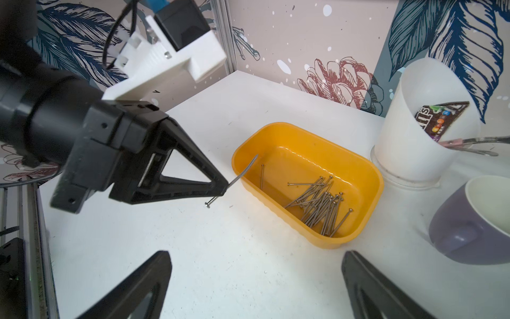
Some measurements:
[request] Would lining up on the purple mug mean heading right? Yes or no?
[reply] Yes
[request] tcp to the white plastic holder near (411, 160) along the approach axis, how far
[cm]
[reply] 19.0
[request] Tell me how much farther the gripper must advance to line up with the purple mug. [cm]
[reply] 9.9
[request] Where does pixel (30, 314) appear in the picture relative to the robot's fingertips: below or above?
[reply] Below
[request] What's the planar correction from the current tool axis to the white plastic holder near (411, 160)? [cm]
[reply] 24.4 right / 4.1 down
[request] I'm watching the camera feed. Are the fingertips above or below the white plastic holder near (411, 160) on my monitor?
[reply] Below
